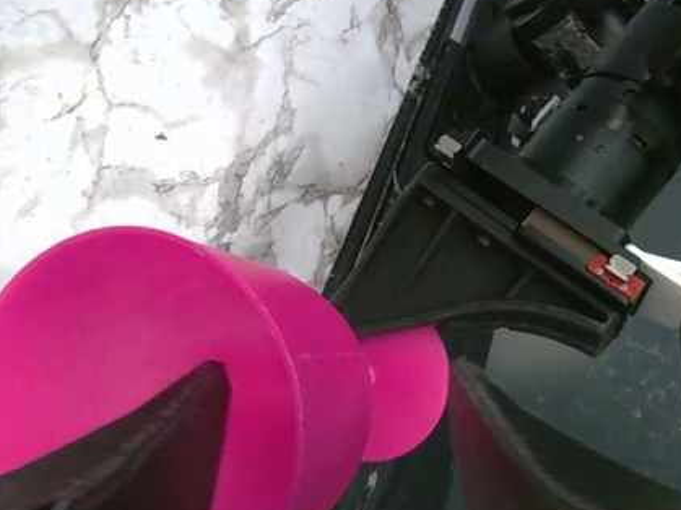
From the camera's viewpoint, the closer of pixel <403, 106> and pixel <41, 189> is pixel <41, 189>.
The distance between the camera and pixel <517, 121> comes out to 53.9 centimeters.
Pixel <242, 406> lies at roughly 15.6 centimeters from the camera.
